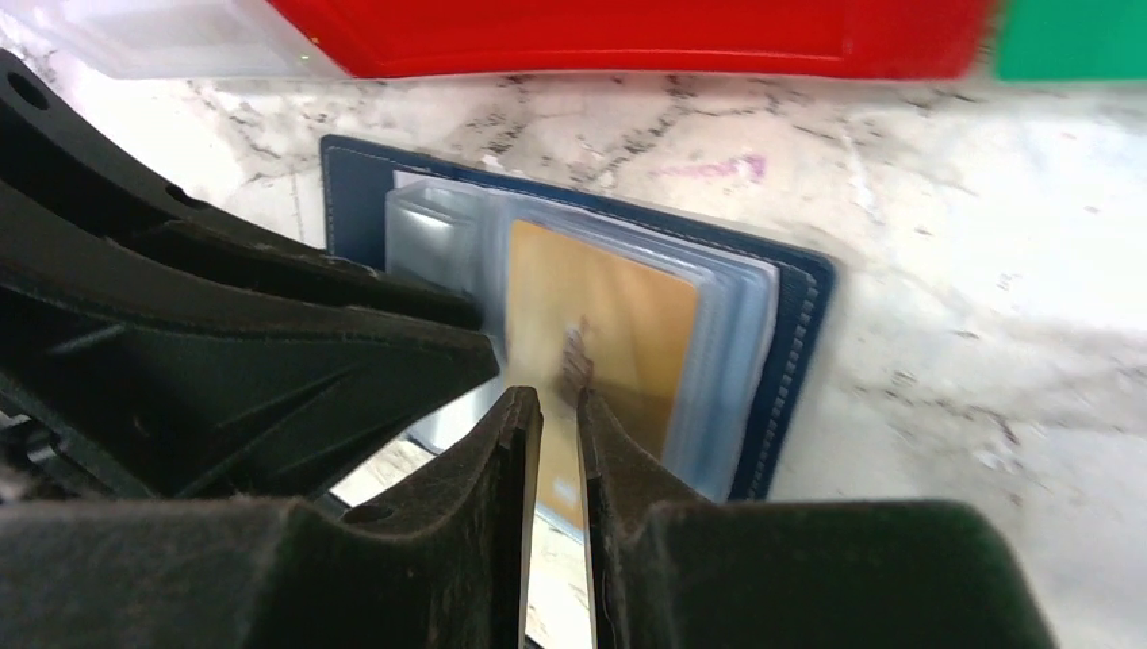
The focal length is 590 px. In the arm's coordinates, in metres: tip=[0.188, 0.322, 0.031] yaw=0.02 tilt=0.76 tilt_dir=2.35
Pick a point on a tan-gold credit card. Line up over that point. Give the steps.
Tan-gold credit card: at (599, 310)
Where the gripper would land: (575, 388)
Offset right in the image ≈ 0.007 m
Offset up in the image ≈ 0.023 m
Image right, in the arm's axes = (cos(yaw), sin(yaw)) = (cos(0.02), sin(0.02)) = (1.000, 0.020)
Image up, in the arm's axes = (-sin(yaw), cos(yaw)) = (-0.020, 1.000)
Move = offset right × image right + offset up × image up = 0.007 × (1.000, 0.020) + 0.023 × (-0.020, 1.000) = (0.007, 0.023) m
Target = tip + move = (0.188, 0.322) + (0.007, 0.023) = (0.195, 0.345) m
Length of the move = √(0.007² + 0.023²) = 0.024 m
Lined up to begin with (within 0.02 m)? 0.024 ≥ 0.02, so no
